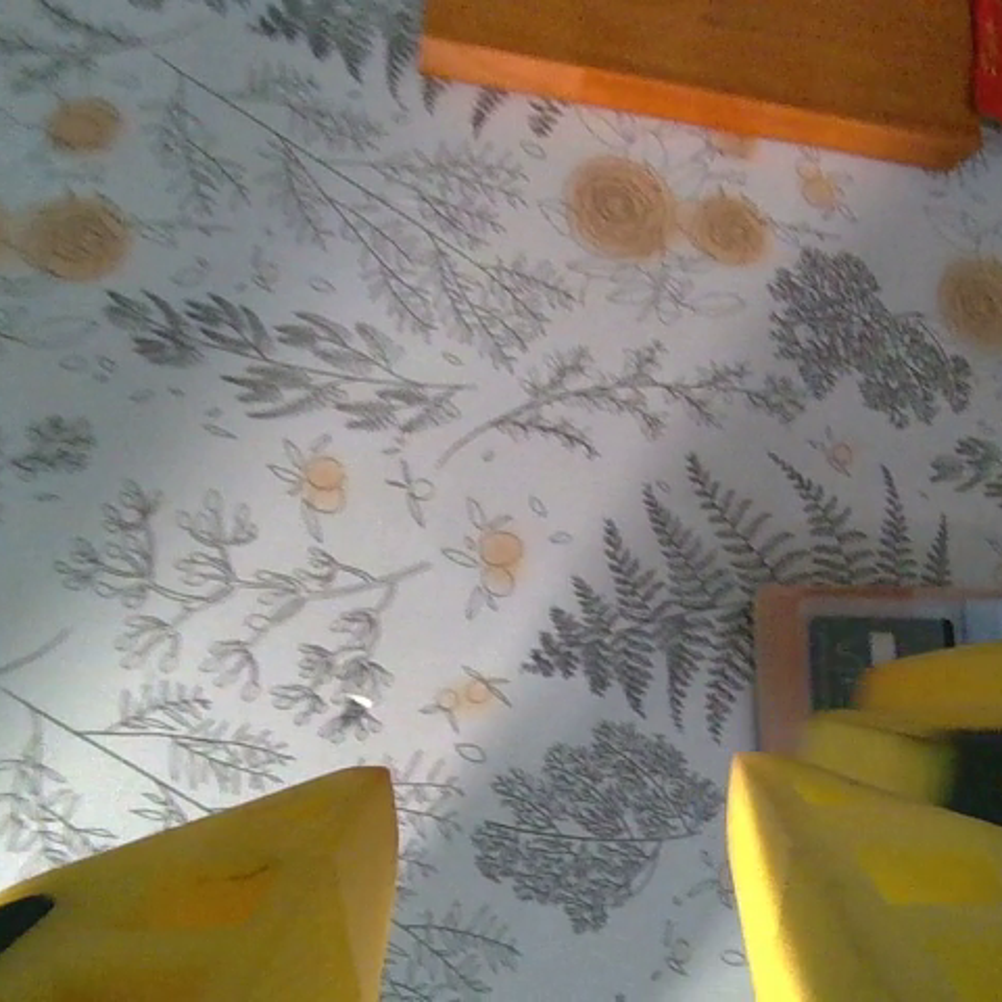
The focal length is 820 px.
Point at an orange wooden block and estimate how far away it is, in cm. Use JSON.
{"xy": [867, 78], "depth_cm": 30.0}
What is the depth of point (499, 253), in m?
0.273
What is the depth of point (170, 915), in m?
0.070
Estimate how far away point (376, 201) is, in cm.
26.8
